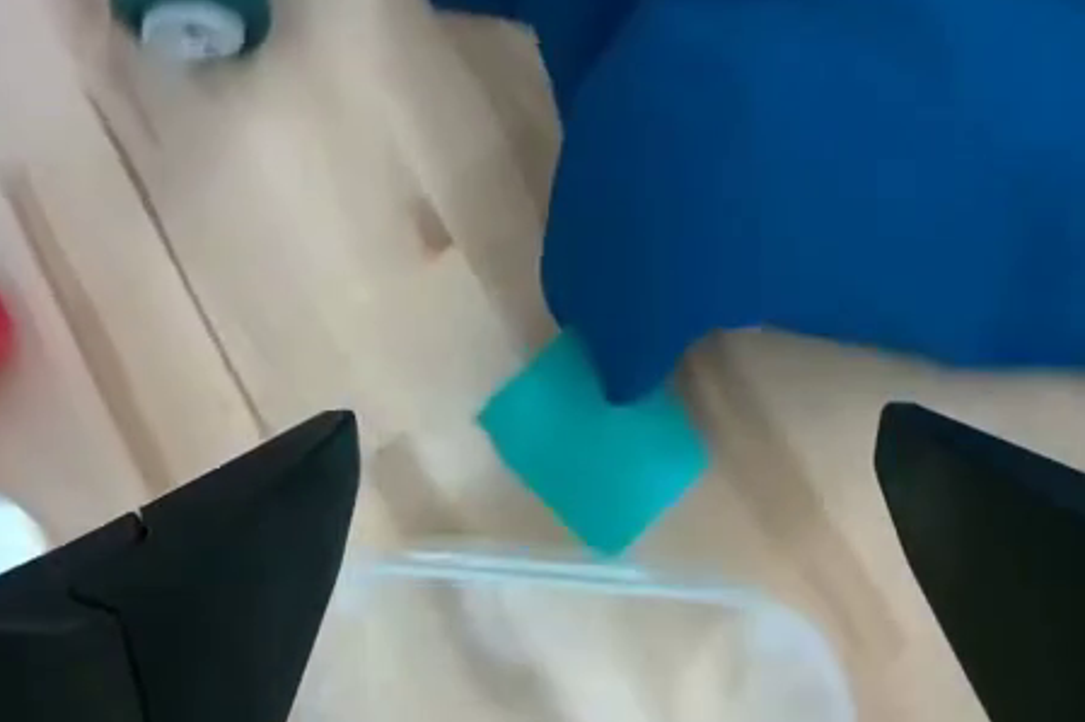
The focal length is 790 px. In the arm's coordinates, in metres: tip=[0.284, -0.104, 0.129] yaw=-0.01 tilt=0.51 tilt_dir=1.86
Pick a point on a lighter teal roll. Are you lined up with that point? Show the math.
Lighter teal roll: pixel (593, 443)
Going straight down, the gripper lands at: (664, 440)
Gap right in the image: about -0.018 m
Gap up in the image: about -0.001 m
Image right, in the arm's axes = (cos(yaw), sin(yaw)) = (cos(-0.01), sin(-0.01)) = (1.000, -0.010)
Image up, in the arm's axes = (-sin(yaw), cos(yaw)) = (0.010, 1.000)
Move = gap right * image right + gap up * image up = -0.018 * (1.000, -0.010) + (-0.001) * (0.010, 1.000) = (-0.018, -0.001) m
Goal = tip + move = (0.284, -0.104) + (-0.018, -0.001) = (0.266, -0.105) m
Length of the move = sqrt((-0.018)^2 + (-0.001)^2) = 0.018 m
Lined up (within 0.02 m)? 0.018 < 0.02, so yes
